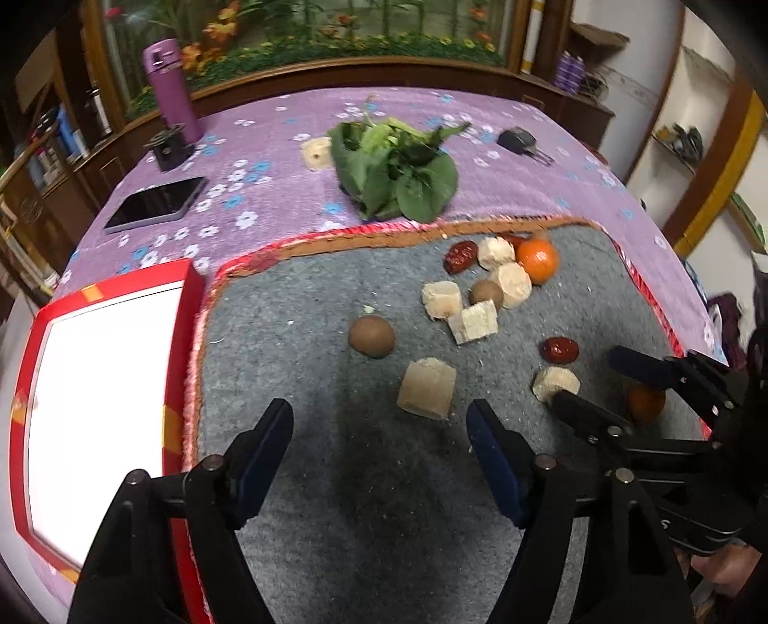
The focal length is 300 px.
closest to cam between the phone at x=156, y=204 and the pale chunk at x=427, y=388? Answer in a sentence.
Comparing how far the phone at x=156, y=204 and the pale chunk at x=427, y=388 are from the camera, the nearer is the pale chunk.

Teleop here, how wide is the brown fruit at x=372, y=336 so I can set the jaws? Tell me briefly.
The width of the brown fruit at x=372, y=336 is 2.8 centimetres.

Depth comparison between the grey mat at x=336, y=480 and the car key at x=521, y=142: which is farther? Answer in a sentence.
Depth comparison of the grey mat at x=336, y=480 and the car key at x=521, y=142: the farther is the car key.

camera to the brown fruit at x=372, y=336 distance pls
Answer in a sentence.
From where the picture was taken, the brown fruit at x=372, y=336 is about 16.3 centimetres away.

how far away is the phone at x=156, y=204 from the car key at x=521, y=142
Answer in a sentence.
A string stretched from the car key at x=521, y=142 to the phone at x=156, y=204 would measure 48.3 centimetres.

